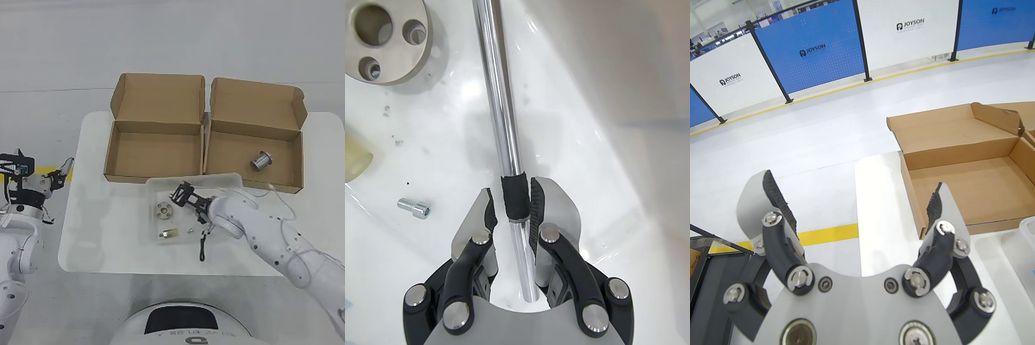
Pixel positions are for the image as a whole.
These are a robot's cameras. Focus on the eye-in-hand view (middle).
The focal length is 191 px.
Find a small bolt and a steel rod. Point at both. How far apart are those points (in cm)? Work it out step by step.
Small bolt: pixel (414, 208), depth ≈ 14.2 cm
Steel rod: pixel (497, 82), depth ≈ 11.4 cm
Difference in the image plane ≈ 10.4 cm
Depth difference = 14.2 - 11.4 = 2.8 cm
Distance = √(difference in the image plane² + depth difference²) = √(10.4² + 2.8²) = 10.8 cm
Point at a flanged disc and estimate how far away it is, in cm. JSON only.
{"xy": [376, 34], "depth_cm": 10.1}
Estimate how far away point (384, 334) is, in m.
0.185
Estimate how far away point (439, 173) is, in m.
0.140
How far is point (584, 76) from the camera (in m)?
0.131
